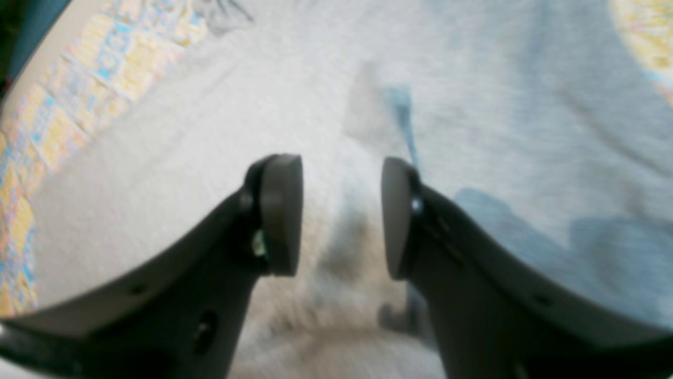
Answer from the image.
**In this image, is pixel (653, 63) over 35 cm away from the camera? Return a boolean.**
false

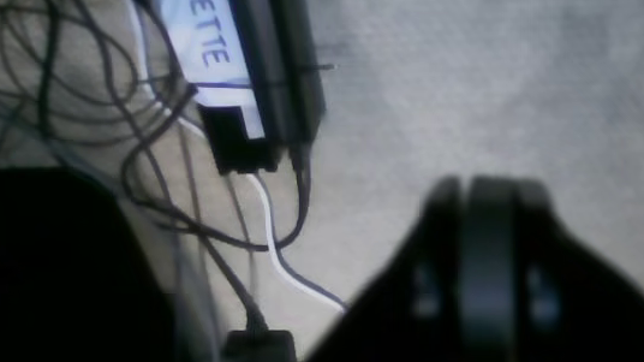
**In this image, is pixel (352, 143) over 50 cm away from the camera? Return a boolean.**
true

